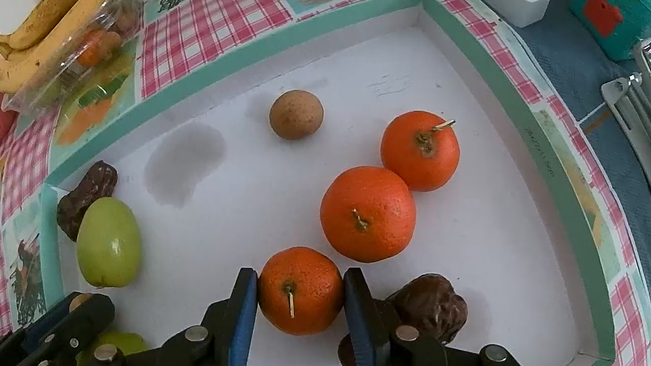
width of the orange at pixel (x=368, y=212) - 4 cm
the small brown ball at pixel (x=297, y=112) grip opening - 3 cm
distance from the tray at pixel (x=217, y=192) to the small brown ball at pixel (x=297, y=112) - 6 cm
